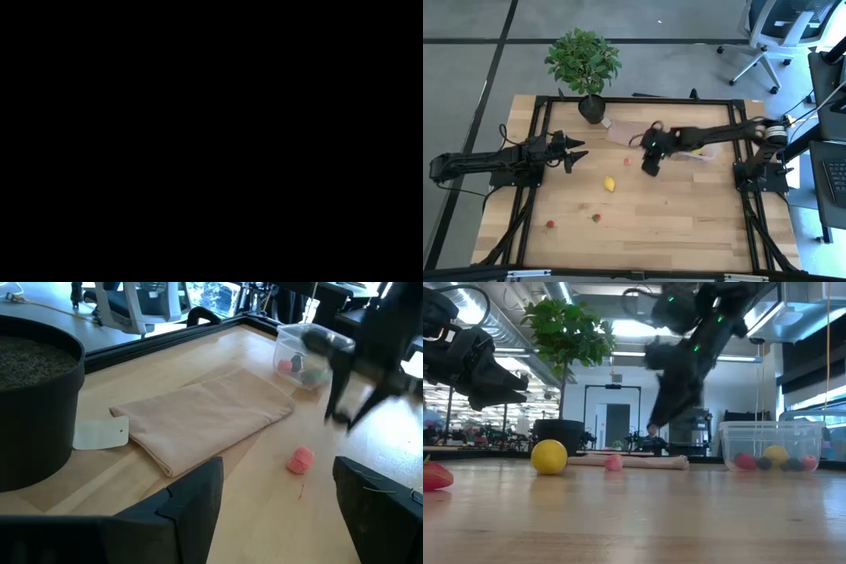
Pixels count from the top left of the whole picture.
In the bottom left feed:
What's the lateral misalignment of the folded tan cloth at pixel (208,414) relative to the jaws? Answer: Left: 6 cm.
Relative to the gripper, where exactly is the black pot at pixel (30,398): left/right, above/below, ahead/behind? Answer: Left: 14 cm, then up: 2 cm, then forward: 5 cm.
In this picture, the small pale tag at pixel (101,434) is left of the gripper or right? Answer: Left.
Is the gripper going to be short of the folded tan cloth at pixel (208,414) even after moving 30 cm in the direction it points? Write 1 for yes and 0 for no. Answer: 0
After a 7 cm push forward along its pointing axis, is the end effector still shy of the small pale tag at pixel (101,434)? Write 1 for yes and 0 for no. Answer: 1
